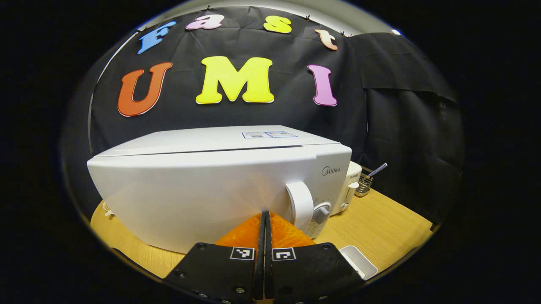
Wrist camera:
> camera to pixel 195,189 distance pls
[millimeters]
Depth: 108 millimeters.
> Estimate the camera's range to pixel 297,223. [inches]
Around 4.7 inches.
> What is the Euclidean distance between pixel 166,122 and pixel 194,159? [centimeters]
Straight line: 52.7 centimeters.
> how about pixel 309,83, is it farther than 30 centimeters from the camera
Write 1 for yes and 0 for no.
1
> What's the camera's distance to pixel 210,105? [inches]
It's 20.0 inches away.
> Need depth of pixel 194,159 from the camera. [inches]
4.2 inches.
